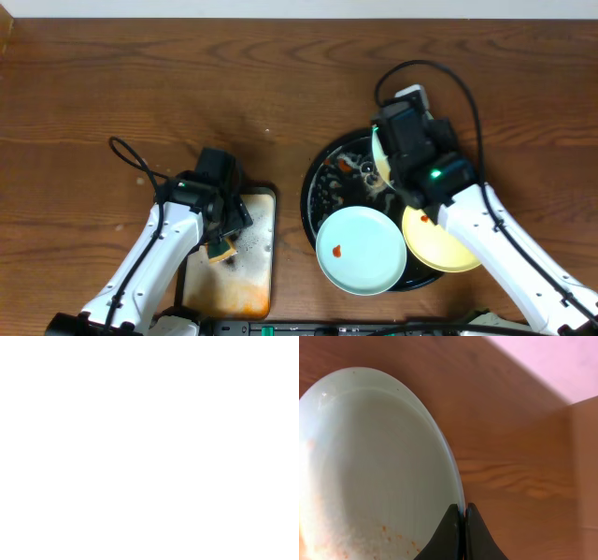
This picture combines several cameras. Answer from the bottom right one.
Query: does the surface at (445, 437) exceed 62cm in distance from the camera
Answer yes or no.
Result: no
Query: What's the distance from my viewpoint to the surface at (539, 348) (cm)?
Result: Around 49.0cm.
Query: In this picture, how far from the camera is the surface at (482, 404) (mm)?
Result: Approximately 441mm.
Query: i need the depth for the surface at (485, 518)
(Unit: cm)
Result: 37.9cm.
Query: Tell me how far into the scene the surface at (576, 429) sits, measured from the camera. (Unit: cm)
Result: Estimated at 65.0cm.
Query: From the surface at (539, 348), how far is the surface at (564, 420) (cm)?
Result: That's roughly 30.9cm.
